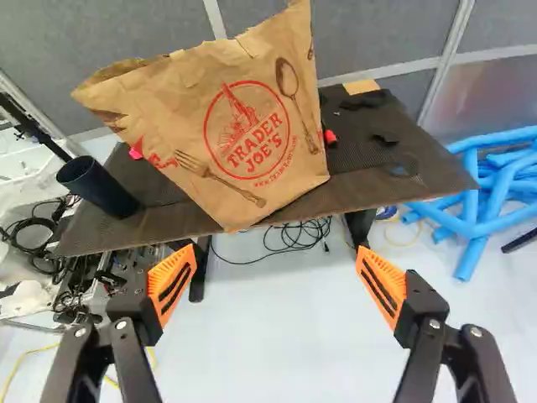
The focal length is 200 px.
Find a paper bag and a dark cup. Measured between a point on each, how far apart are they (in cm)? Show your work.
Paper bag: pixel (221, 113), depth: about 35.8 cm
Dark cup: pixel (103, 185), depth: about 47.8 cm
Offset in the image plane: about 33.6 cm
Depth offset = 47.8 - 35.8 = 12.0 cm
Straight-line distance = sqrt(offset in the image plane^2 + depth offset^2) = sqrt(33.6^2 + 12.0^2) = 35.7 cm
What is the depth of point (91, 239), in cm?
53.5
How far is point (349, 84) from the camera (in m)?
0.81
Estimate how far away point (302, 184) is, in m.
0.49
